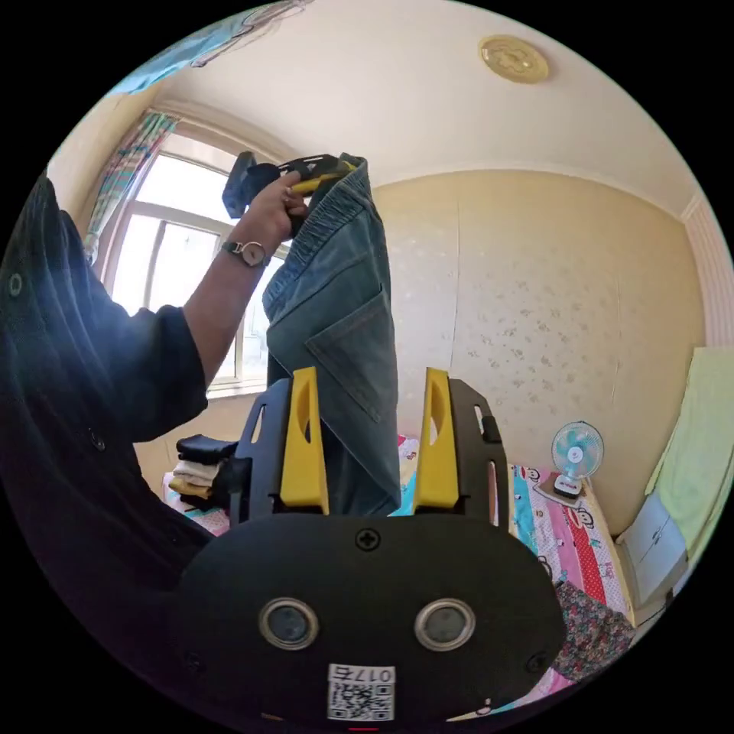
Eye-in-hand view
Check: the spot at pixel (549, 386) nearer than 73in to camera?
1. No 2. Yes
2. Yes

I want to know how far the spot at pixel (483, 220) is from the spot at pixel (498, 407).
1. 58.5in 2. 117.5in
1. 58.5in

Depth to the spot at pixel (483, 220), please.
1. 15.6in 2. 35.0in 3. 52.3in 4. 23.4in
3. 52.3in

